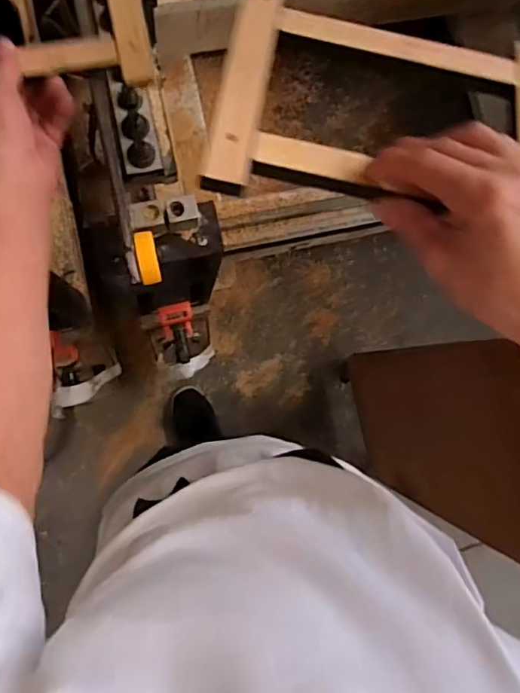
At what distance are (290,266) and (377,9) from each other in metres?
0.746

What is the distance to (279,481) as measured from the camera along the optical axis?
0.453 meters

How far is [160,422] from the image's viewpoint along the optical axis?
1.502 m

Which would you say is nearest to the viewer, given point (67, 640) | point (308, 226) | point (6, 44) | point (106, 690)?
point (106, 690)

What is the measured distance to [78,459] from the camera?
1.441m

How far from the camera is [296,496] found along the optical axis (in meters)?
0.429

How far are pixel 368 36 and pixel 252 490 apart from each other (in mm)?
354

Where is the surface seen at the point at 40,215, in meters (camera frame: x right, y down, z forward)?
(-0.177, -0.107, 0.442)

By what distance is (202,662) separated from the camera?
0.724 ft

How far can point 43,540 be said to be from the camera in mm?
1452

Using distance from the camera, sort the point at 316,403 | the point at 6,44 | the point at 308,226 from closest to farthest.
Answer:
the point at 6,44 < the point at 308,226 < the point at 316,403

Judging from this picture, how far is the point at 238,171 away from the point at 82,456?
1.244m

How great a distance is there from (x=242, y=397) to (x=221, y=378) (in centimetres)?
7.6

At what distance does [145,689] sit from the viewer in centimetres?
21.2

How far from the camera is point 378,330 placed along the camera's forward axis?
5.420 ft

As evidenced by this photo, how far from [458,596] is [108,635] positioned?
0.171 meters

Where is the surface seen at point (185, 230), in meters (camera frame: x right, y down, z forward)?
(-0.078, -0.121, 0.576)

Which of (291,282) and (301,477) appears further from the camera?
(291,282)

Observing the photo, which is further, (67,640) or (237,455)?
(237,455)

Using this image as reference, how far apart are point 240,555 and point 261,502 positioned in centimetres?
9.3

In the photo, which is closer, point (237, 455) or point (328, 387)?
point (237, 455)

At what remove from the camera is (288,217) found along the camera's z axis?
1264 millimetres

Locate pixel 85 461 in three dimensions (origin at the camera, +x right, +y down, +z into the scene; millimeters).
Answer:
(-443, 288, 1441)
